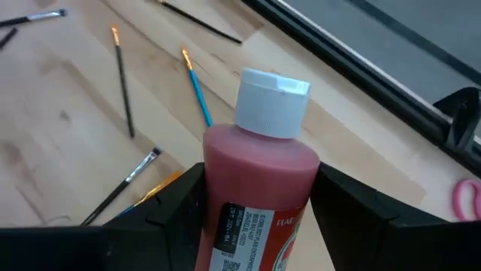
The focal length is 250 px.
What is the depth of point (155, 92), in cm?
30.4
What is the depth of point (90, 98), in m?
0.302
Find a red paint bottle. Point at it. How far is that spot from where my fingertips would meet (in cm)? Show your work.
Where the fingertips would meet: at (263, 177), depth ≈ 10.9 cm
Red paint bottle: at (258, 187), depth ≈ 8.1 cm
Ahead = object depth - fingertip depth = 8.1 - 10.9 = -2.8 cm
Right of the fingertips ≈ -0.4 cm
Down from the fingertips ≈ -0.1 cm
Straight-line distance = sqrt(ahead^2 + right^2 + down^2) = sqrt((-2.8)^2 + (-0.4)^2 + (-0.1)^2) = 2.8 cm
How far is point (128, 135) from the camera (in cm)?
28.5
